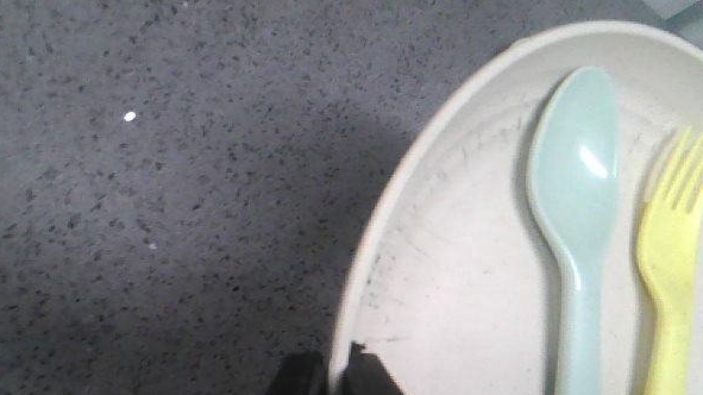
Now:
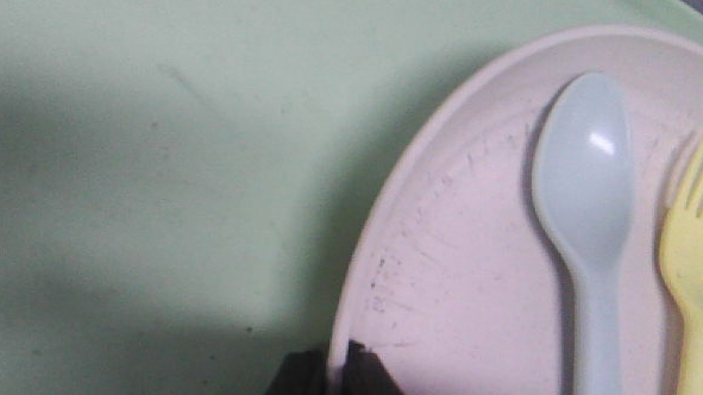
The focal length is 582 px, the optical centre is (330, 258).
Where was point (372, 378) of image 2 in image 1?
on the gripper
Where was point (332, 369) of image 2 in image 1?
on the gripper
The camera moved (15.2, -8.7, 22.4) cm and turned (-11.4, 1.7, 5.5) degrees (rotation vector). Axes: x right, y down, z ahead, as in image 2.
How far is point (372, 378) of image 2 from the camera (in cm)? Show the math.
Match in image 1: it moves with the camera, so can't triangulate
Depth ~ 10.8 cm
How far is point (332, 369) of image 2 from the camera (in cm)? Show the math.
Match in image 1: it moves with the camera, so can't triangulate
Depth ~ 11.7 cm
